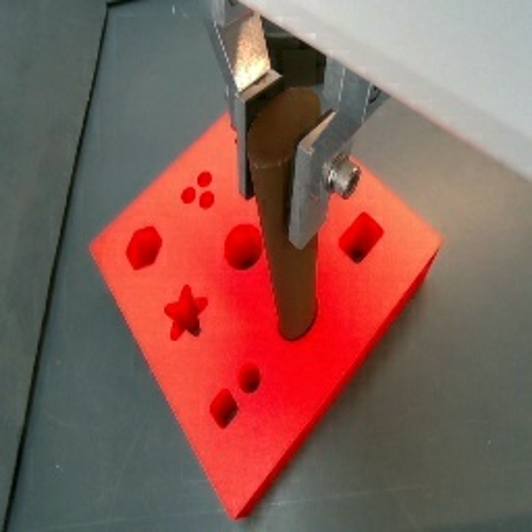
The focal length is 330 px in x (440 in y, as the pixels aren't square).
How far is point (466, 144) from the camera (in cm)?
35.2
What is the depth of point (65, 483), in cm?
28.6
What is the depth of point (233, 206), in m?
0.31
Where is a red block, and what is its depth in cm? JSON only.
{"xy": [244, 395], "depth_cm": 24.2}
